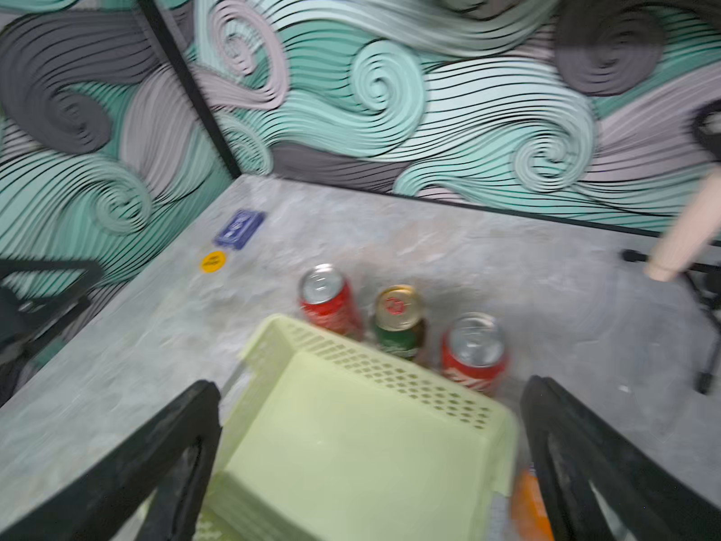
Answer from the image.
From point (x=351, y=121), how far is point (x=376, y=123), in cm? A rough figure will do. 5cm
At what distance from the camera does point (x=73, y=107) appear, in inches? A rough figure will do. 22in
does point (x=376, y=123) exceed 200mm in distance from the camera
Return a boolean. True
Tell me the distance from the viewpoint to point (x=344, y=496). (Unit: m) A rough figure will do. 0.33m
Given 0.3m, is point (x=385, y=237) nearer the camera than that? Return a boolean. False
